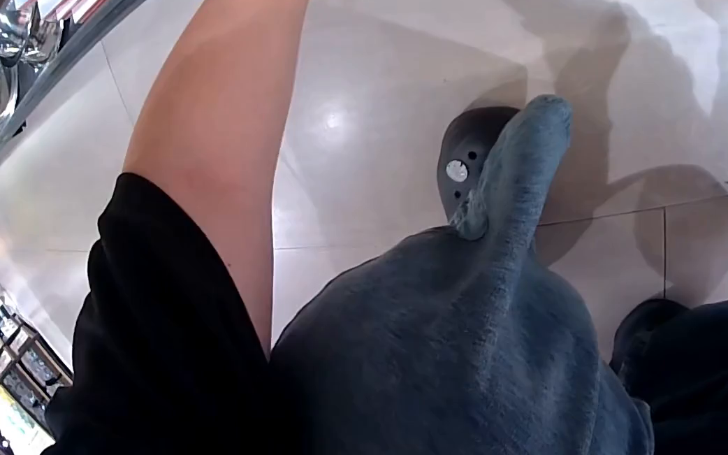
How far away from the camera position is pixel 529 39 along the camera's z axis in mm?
364

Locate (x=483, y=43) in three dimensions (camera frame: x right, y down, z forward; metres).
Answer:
(0.114, -0.182, 0.385)

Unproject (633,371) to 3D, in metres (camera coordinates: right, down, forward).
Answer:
(0.342, 0.210, 0.469)

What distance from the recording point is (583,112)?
38.5cm

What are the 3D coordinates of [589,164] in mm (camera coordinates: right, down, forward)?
(241, -65, 415)

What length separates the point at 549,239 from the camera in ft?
1.62

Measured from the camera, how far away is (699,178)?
369 millimetres

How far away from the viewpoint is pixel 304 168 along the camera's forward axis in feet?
1.91

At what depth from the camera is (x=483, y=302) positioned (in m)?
0.14

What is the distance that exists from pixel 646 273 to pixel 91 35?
0.83m

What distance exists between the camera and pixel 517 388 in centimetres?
12.1

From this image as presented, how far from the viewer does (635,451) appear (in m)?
0.13

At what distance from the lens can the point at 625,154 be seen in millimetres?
393
